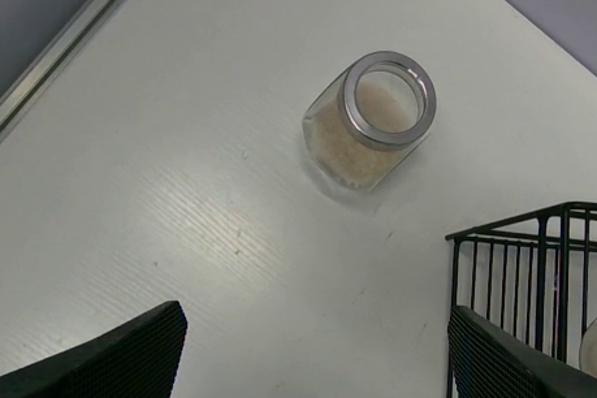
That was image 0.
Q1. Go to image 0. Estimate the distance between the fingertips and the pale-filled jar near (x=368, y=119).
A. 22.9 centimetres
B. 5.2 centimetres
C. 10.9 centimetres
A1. A.

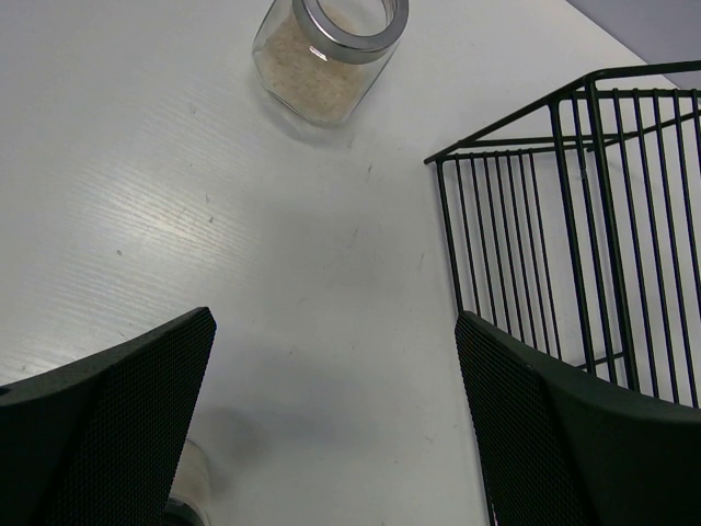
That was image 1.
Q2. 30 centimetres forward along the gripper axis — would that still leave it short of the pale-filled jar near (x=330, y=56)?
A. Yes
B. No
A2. B.

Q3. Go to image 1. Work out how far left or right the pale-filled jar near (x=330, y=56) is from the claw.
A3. left 0.7 centimetres

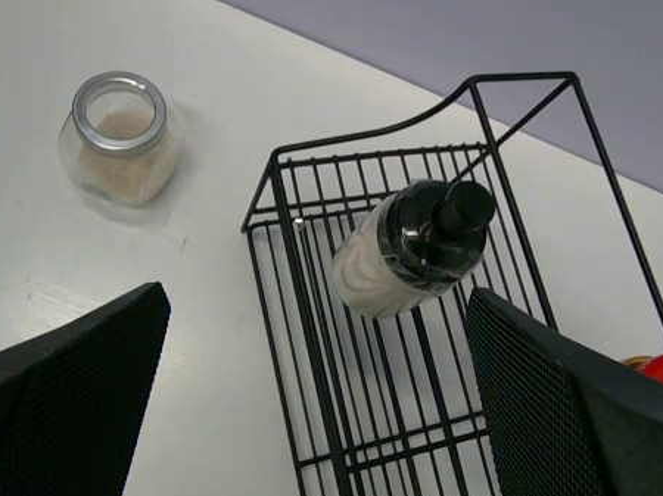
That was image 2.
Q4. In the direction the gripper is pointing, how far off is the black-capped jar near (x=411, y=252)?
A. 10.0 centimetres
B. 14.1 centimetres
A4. A.

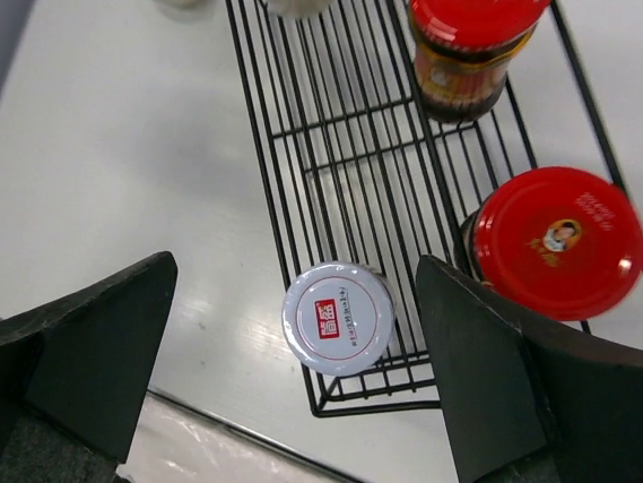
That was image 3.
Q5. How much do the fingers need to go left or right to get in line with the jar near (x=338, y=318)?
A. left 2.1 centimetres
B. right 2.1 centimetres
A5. B.

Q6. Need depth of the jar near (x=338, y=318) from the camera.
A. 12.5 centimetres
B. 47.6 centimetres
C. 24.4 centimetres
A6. C.

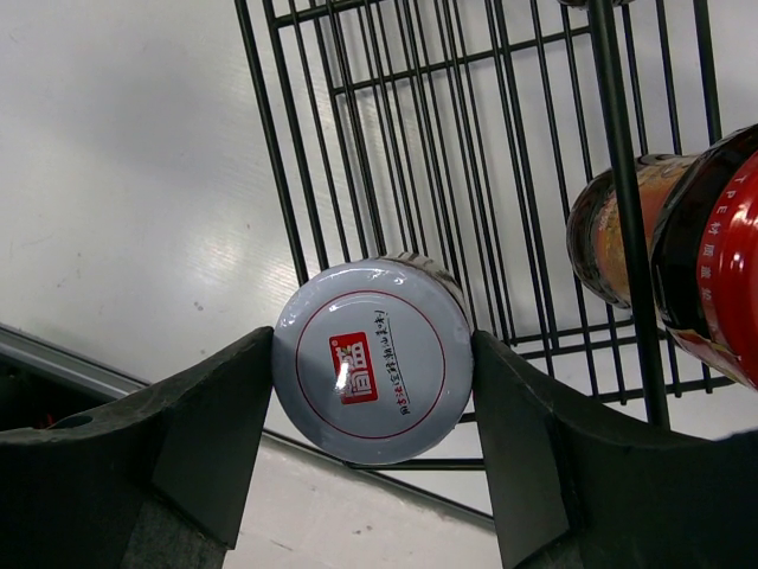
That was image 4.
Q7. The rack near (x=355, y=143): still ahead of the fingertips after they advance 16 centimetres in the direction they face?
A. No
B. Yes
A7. B.

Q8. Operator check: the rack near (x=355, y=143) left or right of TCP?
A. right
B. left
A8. B.

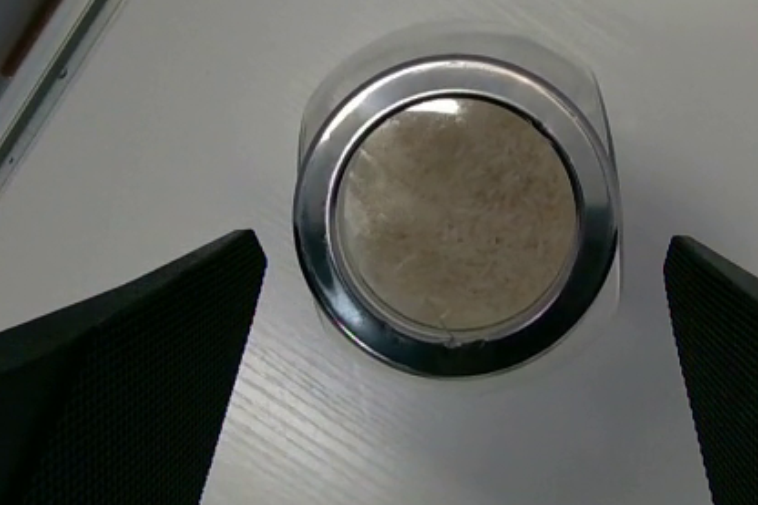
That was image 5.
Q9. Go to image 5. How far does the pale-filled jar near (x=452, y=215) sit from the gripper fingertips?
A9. 0.7 centimetres

